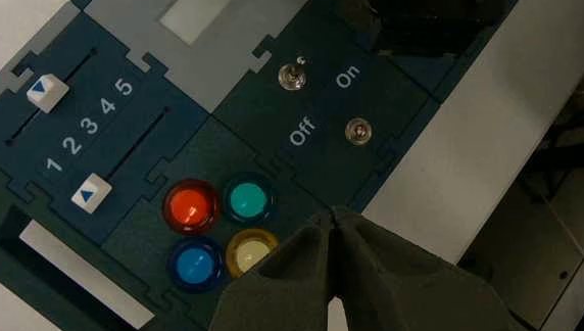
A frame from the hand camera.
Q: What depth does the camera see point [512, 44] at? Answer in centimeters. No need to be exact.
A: approx. 39 centimeters
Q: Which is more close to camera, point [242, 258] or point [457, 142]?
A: point [242, 258]
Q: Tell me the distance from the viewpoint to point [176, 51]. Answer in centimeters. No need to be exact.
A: approx. 27 centimeters
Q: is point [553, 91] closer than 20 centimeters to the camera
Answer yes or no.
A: no
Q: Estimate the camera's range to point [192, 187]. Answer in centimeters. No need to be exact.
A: approx. 26 centimeters
